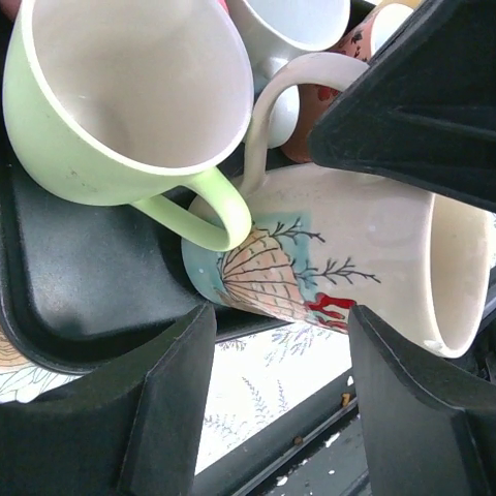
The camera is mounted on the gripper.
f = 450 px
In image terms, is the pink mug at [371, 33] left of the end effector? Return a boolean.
false
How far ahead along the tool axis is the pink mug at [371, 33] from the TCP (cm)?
around 15.5 centimeters
